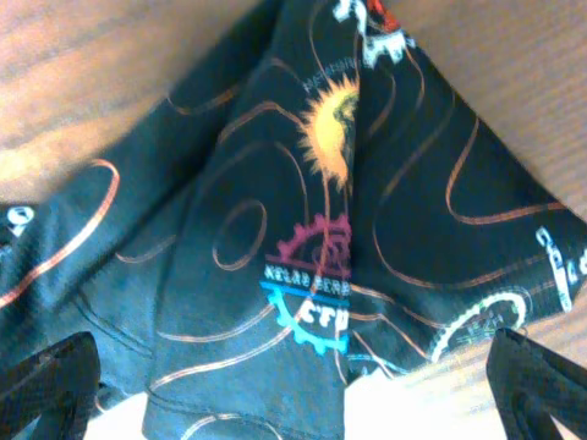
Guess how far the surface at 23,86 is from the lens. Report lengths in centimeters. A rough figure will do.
Around 16 centimeters.
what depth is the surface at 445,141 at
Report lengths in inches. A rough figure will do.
It's 6 inches away.
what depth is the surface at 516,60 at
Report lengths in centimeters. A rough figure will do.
I'd say 16 centimeters.
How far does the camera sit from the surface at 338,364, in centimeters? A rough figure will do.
Around 13 centimeters.
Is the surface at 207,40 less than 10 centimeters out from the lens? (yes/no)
No
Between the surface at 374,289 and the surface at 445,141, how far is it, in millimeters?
Estimated: 58 millimeters.
